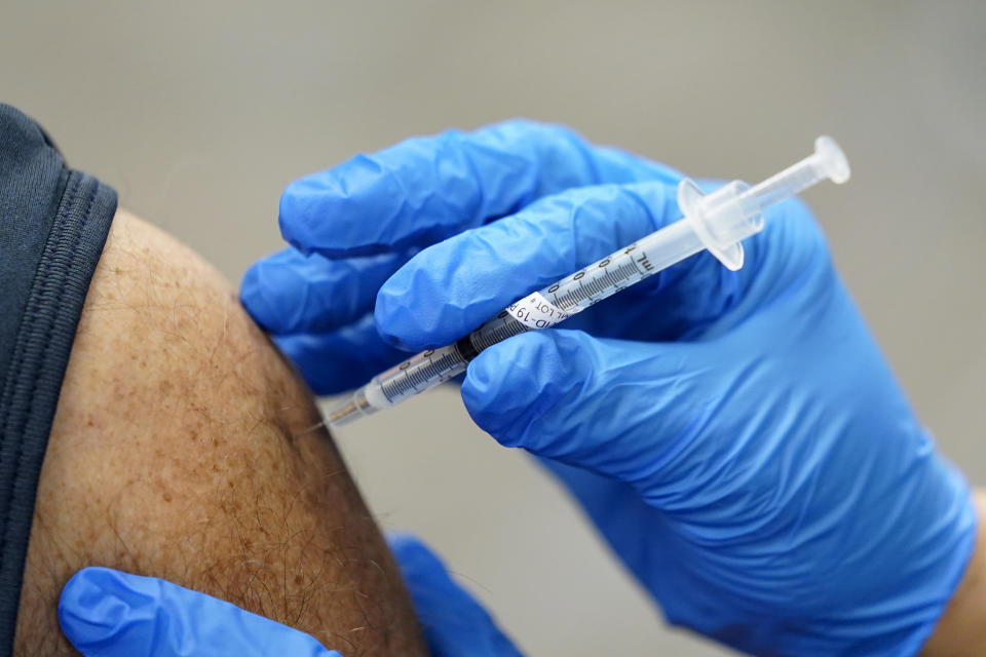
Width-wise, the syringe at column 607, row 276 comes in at 0.3 inches.
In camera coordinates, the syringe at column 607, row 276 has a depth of 8.7 inches.
